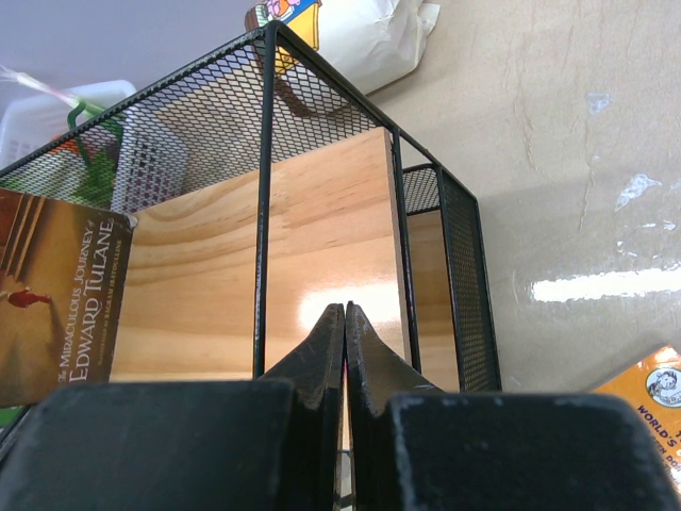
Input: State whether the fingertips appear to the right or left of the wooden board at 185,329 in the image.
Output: right
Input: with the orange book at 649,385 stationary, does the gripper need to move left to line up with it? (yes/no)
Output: no
